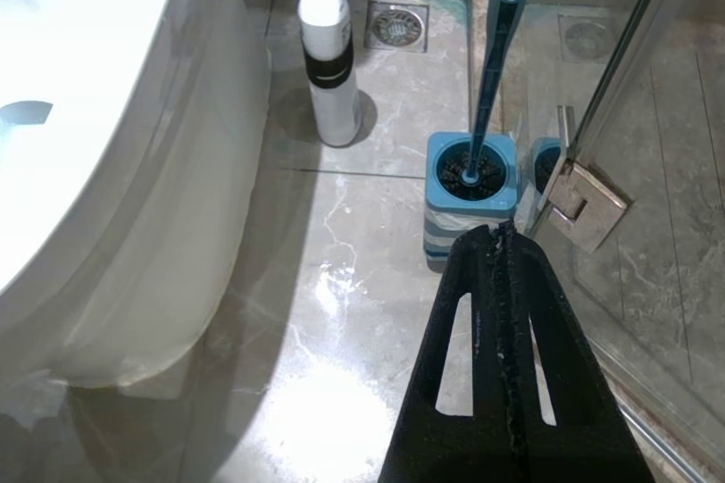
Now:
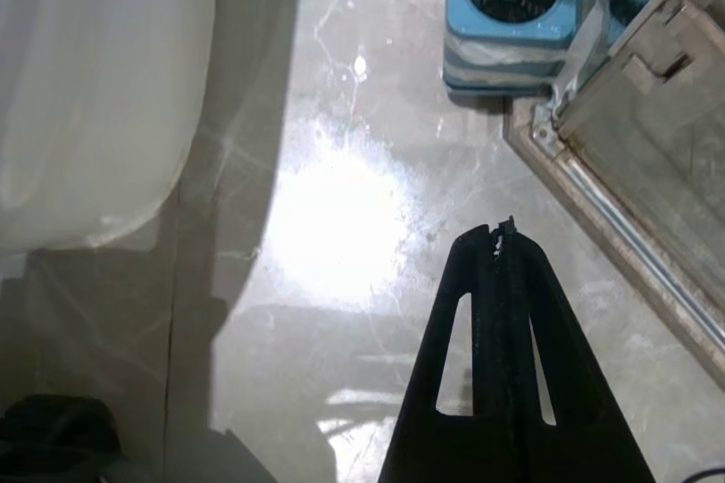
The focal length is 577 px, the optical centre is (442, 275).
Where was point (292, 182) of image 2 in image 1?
[301, 331]
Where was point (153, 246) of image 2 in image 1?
[180, 387]
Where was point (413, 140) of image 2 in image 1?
[400, 298]
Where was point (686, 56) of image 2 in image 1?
[584, 201]
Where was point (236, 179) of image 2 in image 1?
[254, 328]
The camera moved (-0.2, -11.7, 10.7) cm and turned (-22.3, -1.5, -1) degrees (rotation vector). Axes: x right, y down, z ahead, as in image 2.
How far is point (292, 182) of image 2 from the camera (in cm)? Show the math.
In image 1: (301, 331)
Lens distortion: small
Without the rotation = (301, 331) rotated by (22.3, 1.5, 1) degrees = (313, 99)
Shift in y = 99 - 182 = -83 px
Pixels from centre = 99 - 275 = -176 px
Depth = (focal length × move down - pixels from centre × move ahead) / shift = (577 × (-11.7) - (-176) × 10.7) / (-83) = (-6750.9 - (-1883.2)) / (-83) = -4867.7 / (-83) = 58.6 cm
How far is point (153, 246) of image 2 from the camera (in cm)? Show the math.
In image 1: (180, 387)
Lens distortion: small
Without the rotation = (180, 387) rotated by (22.3, 1.5, 1) degrees = (198, 155)
Shift in y = 155 - 246 = -91 px
Pixels from centre = 155 - 275 = -120 px
Depth = (focal length × move down - pixels from centre × move ahead) / shift = (577 × (-11.7) - (-120) × 10.7) / (-91) = (-6750.9 - (-1284)) / (-91) = -5466.9 / (-91) = 60.1 cm
